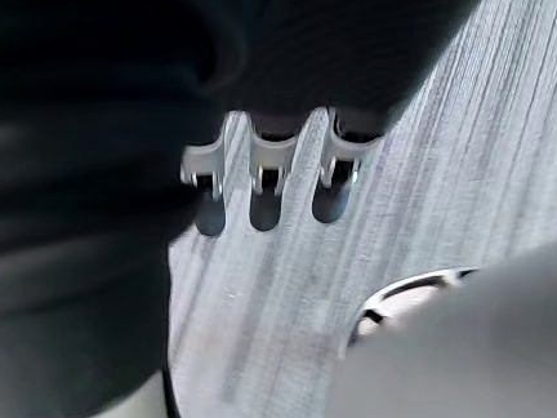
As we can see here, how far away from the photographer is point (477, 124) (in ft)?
1.934

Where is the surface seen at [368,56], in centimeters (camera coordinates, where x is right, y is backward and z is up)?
(1.6, -7.7, 2.7)

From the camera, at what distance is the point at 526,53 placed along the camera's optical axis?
1.965 feet

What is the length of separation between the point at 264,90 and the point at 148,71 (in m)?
0.030

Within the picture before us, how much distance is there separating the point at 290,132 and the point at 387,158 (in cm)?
49.5

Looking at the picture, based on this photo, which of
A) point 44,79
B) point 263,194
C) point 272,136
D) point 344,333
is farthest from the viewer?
point 344,333

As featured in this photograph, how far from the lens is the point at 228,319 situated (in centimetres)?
60.1

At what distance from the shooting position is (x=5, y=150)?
44 millimetres

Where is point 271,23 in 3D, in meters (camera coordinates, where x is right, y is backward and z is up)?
(-0.001, -0.064, 0.028)

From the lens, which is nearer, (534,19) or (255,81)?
(255,81)

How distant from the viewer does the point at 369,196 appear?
60.2cm

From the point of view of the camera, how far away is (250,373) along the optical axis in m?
0.569

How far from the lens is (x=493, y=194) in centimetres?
56.4

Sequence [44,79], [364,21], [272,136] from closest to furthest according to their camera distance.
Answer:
[44,79]
[364,21]
[272,136]

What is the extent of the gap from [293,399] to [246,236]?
10.15 inches

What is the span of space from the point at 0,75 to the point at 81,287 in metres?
0.029

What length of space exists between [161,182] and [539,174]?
609 mm

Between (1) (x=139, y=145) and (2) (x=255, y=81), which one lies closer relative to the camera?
(1) (x=139, y=145)

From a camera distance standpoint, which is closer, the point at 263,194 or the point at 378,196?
the point at 263,194

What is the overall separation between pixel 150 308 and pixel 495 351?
0.434 ft

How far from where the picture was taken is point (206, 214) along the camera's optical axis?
167mm

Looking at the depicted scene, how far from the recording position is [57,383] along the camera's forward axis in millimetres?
55

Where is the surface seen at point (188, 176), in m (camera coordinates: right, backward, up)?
(-0.032, -0.140, 0.012)
